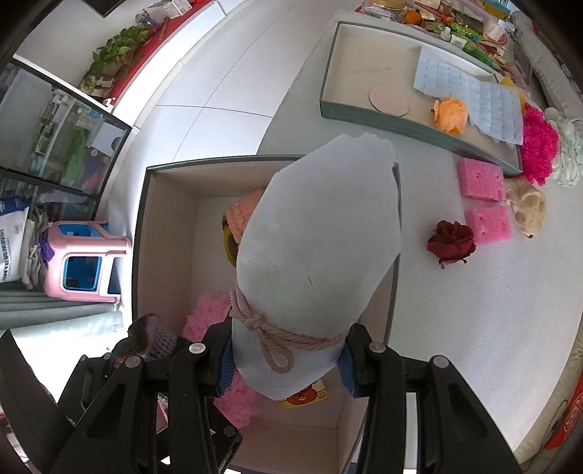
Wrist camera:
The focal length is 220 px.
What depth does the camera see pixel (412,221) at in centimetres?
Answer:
19.0 cm
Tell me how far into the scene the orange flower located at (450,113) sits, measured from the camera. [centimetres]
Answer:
17.0 cm
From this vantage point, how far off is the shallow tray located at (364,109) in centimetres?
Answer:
18.5 cm
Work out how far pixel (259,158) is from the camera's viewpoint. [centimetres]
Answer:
15.5 cm
